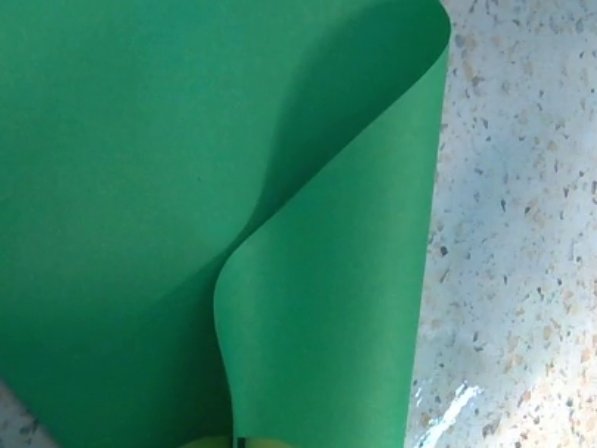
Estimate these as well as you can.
Find which of the point at (x=553, y=87) and the point at (x=440, y=276) lies farther from the camera. the point at (x=553, y=87)
Tell me the distance between the camera and the point at (x=182, y=379). 88 millimetres
Order the point at (x=323, y=223) and the point at (x=585, y=3) by distance to the camera: which is closest? the point at (x=323, y=223)
The point at (x=52, y=148) from the point at (x=323, y=223), distance? 47 millimetres
What's the as-the-crow-flies distance from the point at (x=553, y=87) to the point at (x=440, y=276)? 59 millimetres
Say how far the point at (x=168, y=165) is from the point at (x=182, y=379). 34 millimetres
How far is the point at (x=52, y=148) from me, looking through this camera? 77 millimetres
